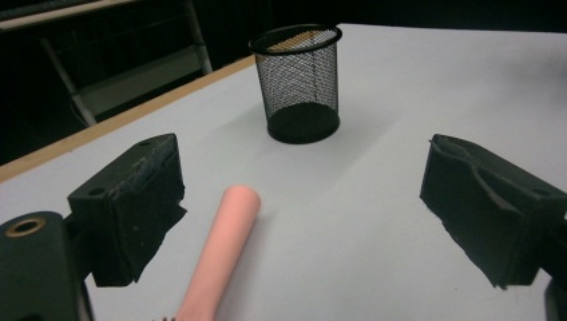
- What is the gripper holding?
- Nothing; the jaws are open.
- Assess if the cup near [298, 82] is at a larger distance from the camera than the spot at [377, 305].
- Yes
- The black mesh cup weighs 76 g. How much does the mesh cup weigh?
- The mesh cup weighs 76 g.
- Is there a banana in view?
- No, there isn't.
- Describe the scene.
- A black mesh cup stands on a pale surface with a wood-coloured edge, and a pink stick-like object lies in front of it. Two dark gripper fingers come in from the left and right. The background beyond the surface is dark.
